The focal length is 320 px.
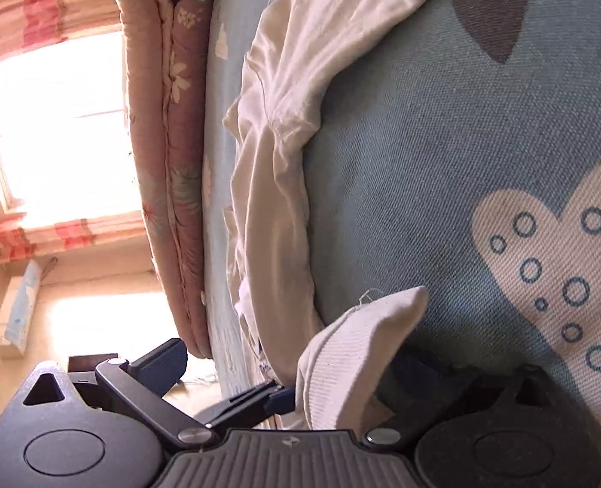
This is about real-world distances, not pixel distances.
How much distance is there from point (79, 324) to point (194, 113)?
7.430 ft

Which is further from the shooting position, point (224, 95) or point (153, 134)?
point (153, 134)

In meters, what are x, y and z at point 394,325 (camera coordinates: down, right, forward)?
(0.027, 0.031, 0.101)

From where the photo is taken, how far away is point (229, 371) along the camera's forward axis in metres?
0.77

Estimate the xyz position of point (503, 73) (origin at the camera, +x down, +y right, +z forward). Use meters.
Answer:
(-0.052, 0.060, 0.071)

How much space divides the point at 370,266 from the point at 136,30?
2.882ft

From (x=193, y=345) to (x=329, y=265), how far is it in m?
1.49

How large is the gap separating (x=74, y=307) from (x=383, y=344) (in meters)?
2.97

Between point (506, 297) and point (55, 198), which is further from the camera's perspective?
point (55, 198)

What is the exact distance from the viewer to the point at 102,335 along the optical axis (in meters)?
2.11

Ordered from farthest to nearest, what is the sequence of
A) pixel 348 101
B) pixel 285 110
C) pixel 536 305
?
pixel 285 110
pixel 348 101
pixel 536 305

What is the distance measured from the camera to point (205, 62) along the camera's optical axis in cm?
71.6

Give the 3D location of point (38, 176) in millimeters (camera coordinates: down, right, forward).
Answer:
(-651, -2283, 2072)

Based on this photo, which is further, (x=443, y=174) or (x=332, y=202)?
(x=332, y=202)

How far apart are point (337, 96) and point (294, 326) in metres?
0.15

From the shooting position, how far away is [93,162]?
2254 millimetres

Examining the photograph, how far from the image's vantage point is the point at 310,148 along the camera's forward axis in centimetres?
20.6

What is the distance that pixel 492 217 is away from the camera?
0.09 metres

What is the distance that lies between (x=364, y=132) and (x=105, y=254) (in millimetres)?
3088

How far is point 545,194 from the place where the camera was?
0.07m

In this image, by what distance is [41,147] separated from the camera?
1.95 metres

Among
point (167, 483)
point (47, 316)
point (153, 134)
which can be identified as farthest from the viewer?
point (47, 316)

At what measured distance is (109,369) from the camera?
0.08m
